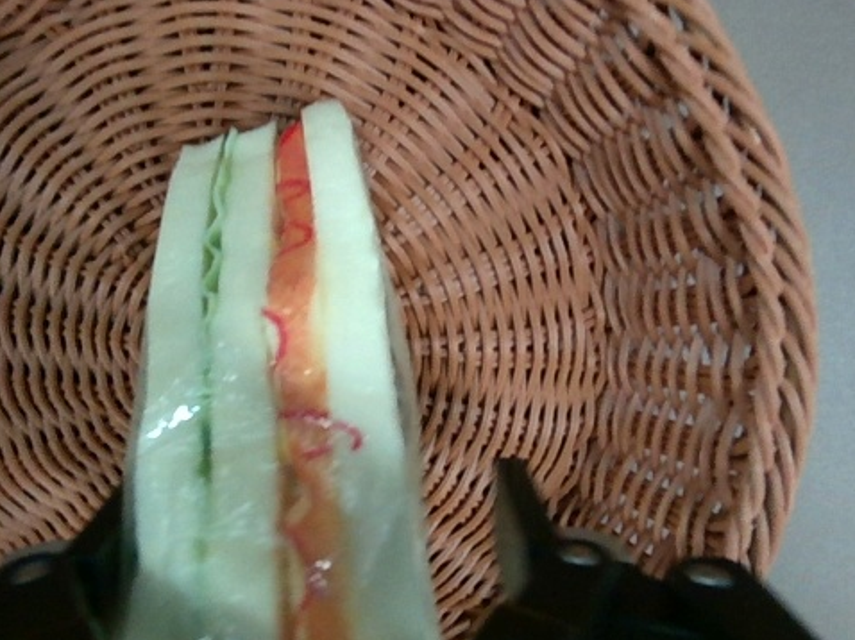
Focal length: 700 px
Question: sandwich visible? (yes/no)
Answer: Yes

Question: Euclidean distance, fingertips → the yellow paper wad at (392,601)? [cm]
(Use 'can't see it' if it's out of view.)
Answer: can't see it

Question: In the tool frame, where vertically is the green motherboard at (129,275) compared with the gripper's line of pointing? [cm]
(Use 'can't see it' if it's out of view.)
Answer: can't see it

